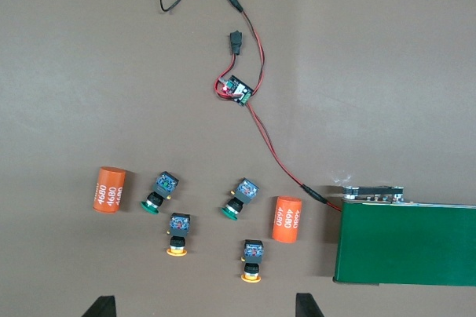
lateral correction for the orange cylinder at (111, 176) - Left: 199 millimetres
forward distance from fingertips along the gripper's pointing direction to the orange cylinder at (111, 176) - 390 millimetres
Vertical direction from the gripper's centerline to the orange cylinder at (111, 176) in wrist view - Up
